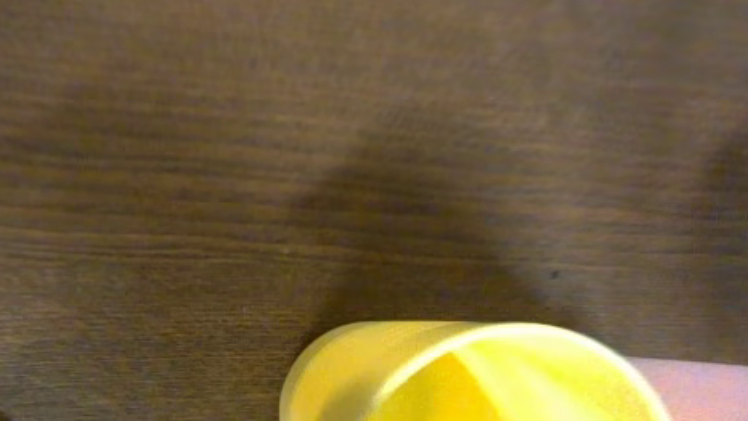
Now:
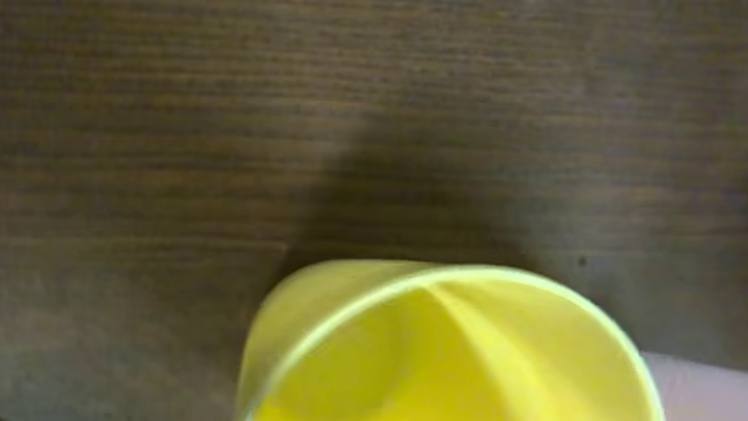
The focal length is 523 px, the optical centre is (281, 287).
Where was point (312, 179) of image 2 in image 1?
[311, 187]
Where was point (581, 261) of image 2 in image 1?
[554, 273]
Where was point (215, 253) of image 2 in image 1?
[221, 252]
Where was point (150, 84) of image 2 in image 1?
[167, 96]
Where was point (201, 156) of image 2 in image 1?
[211, 162]
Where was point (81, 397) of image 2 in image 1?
[82, 390]
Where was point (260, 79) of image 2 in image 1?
[267, 97]
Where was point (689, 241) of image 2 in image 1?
[646, 258]
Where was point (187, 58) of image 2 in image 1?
[202, 75]
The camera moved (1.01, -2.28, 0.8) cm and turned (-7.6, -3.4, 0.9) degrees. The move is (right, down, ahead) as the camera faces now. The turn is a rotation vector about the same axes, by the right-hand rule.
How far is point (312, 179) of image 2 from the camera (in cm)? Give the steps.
Match in image 1: (311, 187)
Lens distortion: small
With the camera's turn undone = (311, 187) rotated by (7.6, 3.4, -0.9) degrees = (342, 111)
Parallax in y = 111 - 179 = -68 px
Pixels from centre = 111 - 287 = -176 px
Depth = (focal length * move down - pixels from centre * move ahead) / parallax = (523 * (-2.28) - (-176) * 0.8) / (-68) = (-1192.44 - (-140.8)) / (-68) = -1051.64 / (-68) = 15.5 cm
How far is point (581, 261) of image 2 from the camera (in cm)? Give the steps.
Match in image 1: (554, 273)
Lens distortion: small
With the camera's turn undone = (554, 273) rotated by (7.6, 3.4, -0.9) degrees = (598, 196)
Parallax in y = 196 - 261 = -65 px
Pixels from centre = 196 - 287 = -91 px
Depth = (focal length * move down - pixels from centre * move ahead) / parallax = (523 * (-2.28) - (-91) * 0.8) / (-65) = (-1192.44 - (-72.8)) / (-65) = -1119.64 / (-65) = 17.2 cm
